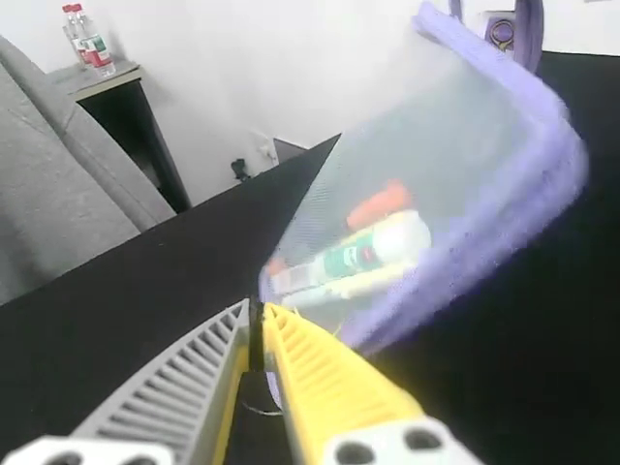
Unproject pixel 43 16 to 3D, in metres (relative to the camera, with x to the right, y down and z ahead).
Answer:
(-0.768, -0.629, 1.322)

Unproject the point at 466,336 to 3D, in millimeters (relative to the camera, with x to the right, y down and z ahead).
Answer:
(109, 72, 288)

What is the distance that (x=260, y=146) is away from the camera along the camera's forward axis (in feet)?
4.92

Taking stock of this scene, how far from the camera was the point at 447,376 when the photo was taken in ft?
0.88

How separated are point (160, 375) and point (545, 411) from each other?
221mm

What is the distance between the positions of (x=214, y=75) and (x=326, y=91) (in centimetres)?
52.1

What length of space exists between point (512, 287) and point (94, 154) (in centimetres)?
52.5

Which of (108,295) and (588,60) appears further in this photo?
(588,60)

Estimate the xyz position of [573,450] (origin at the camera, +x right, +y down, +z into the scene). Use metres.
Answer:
(0.134, 0.110, 0.214)

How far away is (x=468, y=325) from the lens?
0.966ft

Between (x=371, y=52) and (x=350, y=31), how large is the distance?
0.07m

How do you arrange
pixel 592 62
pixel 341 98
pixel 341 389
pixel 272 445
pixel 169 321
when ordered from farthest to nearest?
pixel 341 98 > pixel 592 62 > pixel 169 321 > pixel 272 445 > pixel 341 389

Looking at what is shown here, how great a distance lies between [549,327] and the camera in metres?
0.28

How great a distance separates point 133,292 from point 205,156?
131.7 centimetres

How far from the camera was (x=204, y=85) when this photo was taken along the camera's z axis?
1481 mm

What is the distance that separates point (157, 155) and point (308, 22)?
2.637 feet

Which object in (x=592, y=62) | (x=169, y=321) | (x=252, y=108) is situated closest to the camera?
(x=169, y=321)

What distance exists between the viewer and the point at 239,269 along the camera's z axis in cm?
40.0

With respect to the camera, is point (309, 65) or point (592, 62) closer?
point (592, 62)

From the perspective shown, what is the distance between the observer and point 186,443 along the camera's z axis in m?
0.08

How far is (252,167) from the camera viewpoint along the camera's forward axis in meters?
1.64

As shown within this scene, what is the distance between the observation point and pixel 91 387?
330 millimetres

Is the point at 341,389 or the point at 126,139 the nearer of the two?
the point at 341,389
